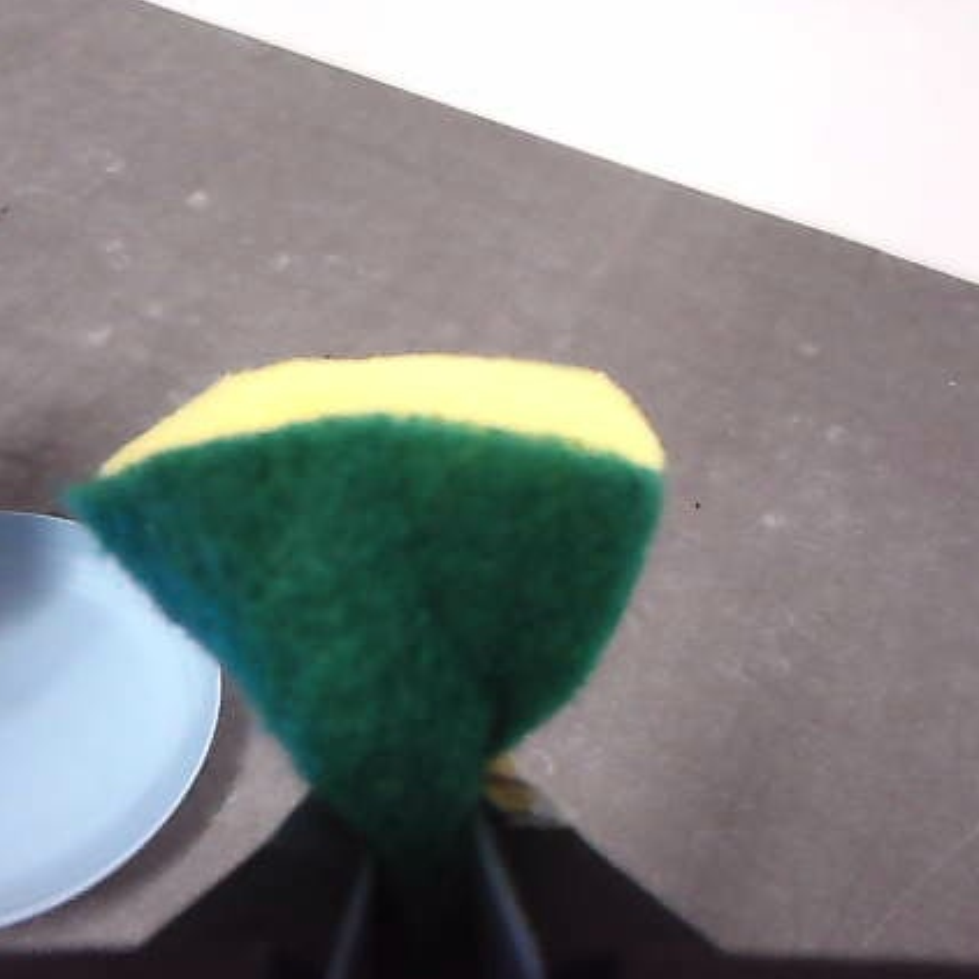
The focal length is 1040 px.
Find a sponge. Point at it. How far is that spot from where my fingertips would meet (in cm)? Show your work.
Where the fingertips would meet: at (421, 750), depth ≈ 13.4 cm
Sponge: at (400, 541), depth ≈ 9.1 cm
Ahead = object depth - fingertip depth = 9.1 - 13.4 = -4.3 cm
Right of the fingertips ≈ -0.2 cm
Down from the fingertips ≈ -2.7 cm
Total distance = √(ahead² + right² + down²) = √((-4.3)² + (-0.2)² + (-2.7)²) = 5.1 cm
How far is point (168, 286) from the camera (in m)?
0.63
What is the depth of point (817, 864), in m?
0.45
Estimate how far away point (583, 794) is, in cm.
45.5
